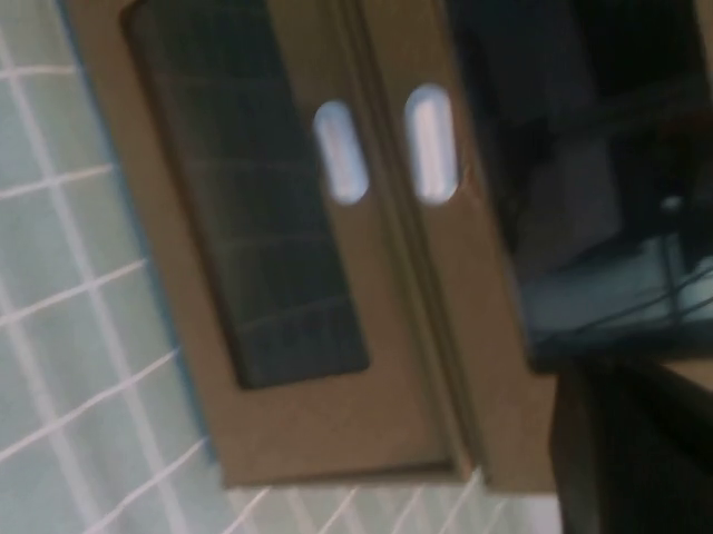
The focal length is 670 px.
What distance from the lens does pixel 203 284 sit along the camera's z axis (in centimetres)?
31.9

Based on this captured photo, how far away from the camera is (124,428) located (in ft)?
1.045

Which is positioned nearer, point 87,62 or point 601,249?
point 601,249

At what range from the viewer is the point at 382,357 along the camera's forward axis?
27.9 cm

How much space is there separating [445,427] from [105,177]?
0.205 m

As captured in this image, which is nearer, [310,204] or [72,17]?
[310,204]

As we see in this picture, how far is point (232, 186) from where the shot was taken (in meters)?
0.300

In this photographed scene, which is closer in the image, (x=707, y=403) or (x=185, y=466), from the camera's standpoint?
(x=707, y=403)

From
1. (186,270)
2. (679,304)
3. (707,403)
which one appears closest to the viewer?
(707,403)

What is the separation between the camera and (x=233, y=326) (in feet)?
1.040

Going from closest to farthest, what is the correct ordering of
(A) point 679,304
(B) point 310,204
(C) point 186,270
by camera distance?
(A) point 679,304 < (B) point 310,204 < (C) point 186,270

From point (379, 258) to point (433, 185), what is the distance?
39mm

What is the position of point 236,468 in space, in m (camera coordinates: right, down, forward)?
(-0.055, 0.098, 0.338)

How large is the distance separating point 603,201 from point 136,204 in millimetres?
212

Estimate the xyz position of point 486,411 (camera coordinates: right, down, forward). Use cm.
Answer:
(5.4, 5.3, 26.3)

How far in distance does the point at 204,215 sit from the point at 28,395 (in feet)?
0.350

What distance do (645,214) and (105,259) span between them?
240mm

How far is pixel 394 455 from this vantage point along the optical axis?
288mm

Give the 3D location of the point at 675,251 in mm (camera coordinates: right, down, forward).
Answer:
(106, -7, 219)

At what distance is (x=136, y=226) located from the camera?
0.347m

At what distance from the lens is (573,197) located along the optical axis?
0.752 feet

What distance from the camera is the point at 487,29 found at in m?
0.228

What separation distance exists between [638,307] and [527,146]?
66 mm
